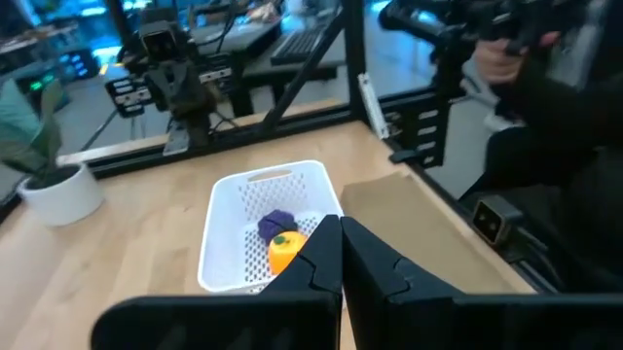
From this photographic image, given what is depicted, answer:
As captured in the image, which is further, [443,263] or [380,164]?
[380,164]

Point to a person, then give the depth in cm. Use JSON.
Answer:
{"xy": [545, 107], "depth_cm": 64.1}

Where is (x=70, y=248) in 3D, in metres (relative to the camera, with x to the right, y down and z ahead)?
(-0.375, 0.109, 0.479)

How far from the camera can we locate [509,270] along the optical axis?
353 millimetres

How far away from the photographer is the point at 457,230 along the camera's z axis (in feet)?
1.355

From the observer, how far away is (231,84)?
51.8 centimetres

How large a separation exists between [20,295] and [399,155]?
1.989 feet

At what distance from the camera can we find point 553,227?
2.033 ft

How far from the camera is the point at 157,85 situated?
45.2 cm

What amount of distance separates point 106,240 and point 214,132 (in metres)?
0.331

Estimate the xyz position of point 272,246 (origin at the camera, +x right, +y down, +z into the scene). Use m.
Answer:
(-0.049, 0.080, 0.368)

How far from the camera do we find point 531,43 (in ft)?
1.876

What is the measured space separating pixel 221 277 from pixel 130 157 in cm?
49.1

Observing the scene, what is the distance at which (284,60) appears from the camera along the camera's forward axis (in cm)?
98.4

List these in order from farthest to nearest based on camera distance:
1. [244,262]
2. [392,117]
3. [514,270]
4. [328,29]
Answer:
[392,117] → [328,29] → [244,262] → [514,270]

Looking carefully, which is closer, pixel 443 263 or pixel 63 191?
pixel 443 263

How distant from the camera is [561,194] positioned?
0.684 metres

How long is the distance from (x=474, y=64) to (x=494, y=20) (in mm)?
174
